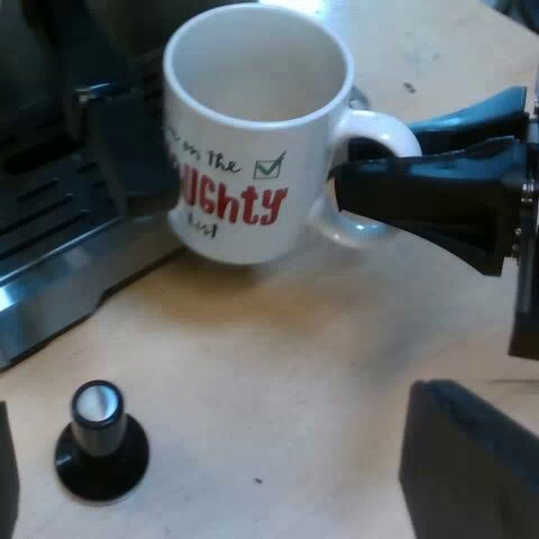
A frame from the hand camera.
the black knob near column 101, row 438 span across: 2 in
distance camera to the black knob near column 101, row 438: 12 in
the white mug near column 257, row 135 distance from the black knob near column 101, row 438: 6 in
